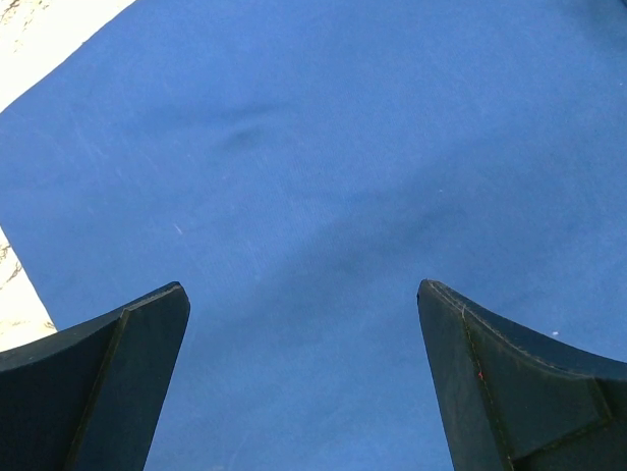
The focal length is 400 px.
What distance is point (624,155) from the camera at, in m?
0.219 meters.
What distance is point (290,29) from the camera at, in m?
0.262 meters.
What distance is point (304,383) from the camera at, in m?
0.265 meters.
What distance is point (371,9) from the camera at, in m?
0.249 meters.
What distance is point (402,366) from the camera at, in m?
0.250 meters.
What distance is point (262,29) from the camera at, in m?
0.266 meters.
